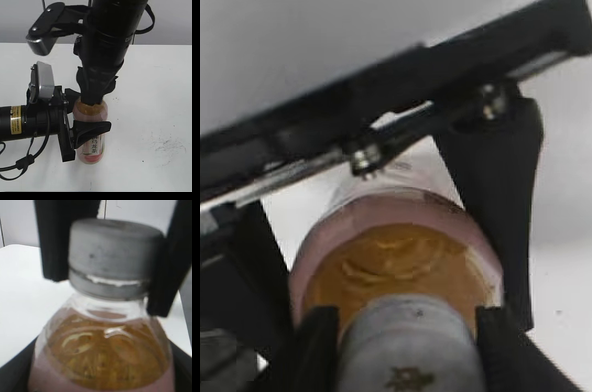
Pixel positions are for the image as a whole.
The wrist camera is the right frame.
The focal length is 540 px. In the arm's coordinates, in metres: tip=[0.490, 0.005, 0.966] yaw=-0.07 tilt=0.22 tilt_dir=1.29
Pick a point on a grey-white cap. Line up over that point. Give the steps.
Grey-white cap: at (412, 382)
Where the gripper would land: (410, 350)
Gap right in the image ≈ -0.001 m
Gap up in the image ≈ 0.004 m
Image right, in the arm's axes = (cos(yaw), sin(yaw)) = (cos(-0.07), sin(-0.07)) = (0.998, -0.070)
Image up, in the arm's axes = (-sin(yaw), cos(yaw)) = (0.070, 0.998)
Move = gap right * image right + gap up * image up = -0.001 * (0.998, -0.070) + 0.004 * (0.070, 0.998) = (-0.001, 0.004) m
New position = tip + move = (0.490, 0.005) + (-0.001, 0.004) = (0.489, 0.009) m
Length of the move = sqrt((-0.001)^2 + 0.004^2) = 0.004 m
Lined up before moving (within 0.02 m)? 0.004 < 0.02, so yes
